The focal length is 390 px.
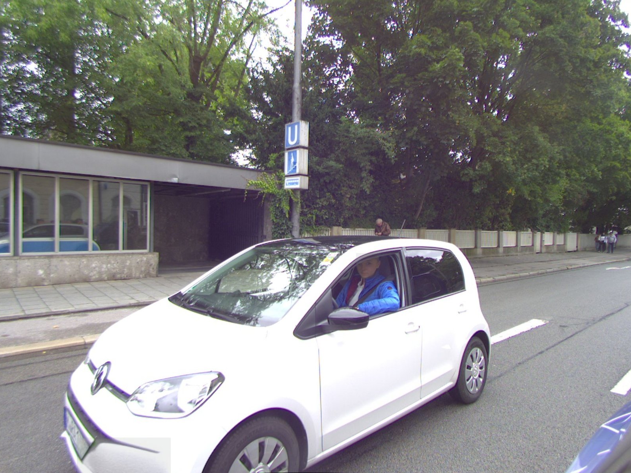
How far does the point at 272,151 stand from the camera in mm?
13067

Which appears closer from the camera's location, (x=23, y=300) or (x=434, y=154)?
(x=23, y=300)

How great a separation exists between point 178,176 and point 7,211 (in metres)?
3.65

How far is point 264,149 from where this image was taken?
41.3ft

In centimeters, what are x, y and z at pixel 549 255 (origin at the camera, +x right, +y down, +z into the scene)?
(1412, 111, 2432)

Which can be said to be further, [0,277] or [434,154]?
[434,154]

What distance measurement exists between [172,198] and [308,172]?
5.83m

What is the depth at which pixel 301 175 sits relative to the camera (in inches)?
501

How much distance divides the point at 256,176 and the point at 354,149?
3.68 meters

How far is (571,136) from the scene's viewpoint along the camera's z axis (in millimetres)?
17251

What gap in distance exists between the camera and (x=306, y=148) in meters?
11.4

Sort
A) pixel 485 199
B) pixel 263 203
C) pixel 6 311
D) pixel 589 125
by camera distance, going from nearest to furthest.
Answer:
pixel 6 311
pixel 263 203
pixel 589 125
pixel 485 199

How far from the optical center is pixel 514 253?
80.8 ft

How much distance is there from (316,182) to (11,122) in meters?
9.14

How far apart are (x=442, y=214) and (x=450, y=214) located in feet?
2.11

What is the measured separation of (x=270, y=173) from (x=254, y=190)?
39.1 inches

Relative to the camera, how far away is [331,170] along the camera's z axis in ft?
42.8

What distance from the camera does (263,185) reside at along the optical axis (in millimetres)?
11539

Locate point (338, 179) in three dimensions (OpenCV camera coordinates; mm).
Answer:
(814, -1919, 13702)

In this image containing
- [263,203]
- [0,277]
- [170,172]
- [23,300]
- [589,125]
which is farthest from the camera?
[589,125]

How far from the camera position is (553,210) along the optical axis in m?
30.5

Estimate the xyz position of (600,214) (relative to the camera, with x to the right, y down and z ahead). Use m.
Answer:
(28.01, -2.09, 39.78)
